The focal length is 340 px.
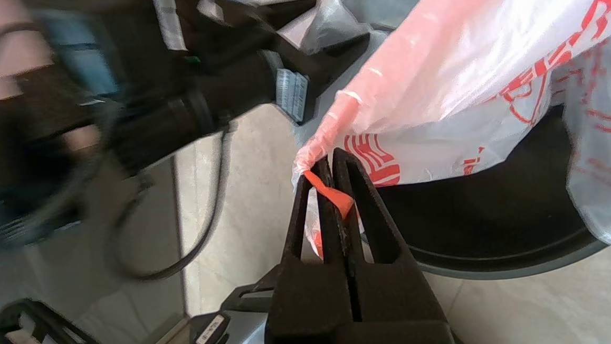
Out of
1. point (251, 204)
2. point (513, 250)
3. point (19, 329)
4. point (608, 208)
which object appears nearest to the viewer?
point (608, 208)

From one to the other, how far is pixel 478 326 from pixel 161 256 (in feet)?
2.700

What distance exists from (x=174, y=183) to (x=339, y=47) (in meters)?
0.732

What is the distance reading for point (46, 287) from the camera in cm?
90.9

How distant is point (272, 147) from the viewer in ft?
2.221

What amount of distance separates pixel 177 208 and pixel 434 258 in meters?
0.776

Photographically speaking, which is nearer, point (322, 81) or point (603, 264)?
point (322, 81)

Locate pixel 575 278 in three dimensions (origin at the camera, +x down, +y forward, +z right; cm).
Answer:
(15.3, 48.3, 38.7)

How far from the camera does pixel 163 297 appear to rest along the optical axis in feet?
3.476

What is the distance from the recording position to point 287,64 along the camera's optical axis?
23.8 centimetres

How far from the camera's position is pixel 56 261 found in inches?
35.49

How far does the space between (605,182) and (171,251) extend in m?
0.987

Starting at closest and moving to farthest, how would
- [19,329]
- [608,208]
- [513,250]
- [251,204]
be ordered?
[608,208]
[513,250]
[19,329]
[251,204]

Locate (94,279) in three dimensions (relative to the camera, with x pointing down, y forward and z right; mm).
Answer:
(305, 952, -598)

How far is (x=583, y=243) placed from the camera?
0.225 metres

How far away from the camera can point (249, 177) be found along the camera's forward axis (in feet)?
2.432

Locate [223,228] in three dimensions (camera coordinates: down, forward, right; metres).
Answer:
(0.142, 0.854, -0.208)

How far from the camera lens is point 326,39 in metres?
0.256

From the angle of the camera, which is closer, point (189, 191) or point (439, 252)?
point (439, 252)

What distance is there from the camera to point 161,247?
96.8cm

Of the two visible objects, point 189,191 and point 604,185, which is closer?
point 604,185

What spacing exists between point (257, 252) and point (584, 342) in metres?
0.621

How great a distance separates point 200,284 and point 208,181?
36.2 cm
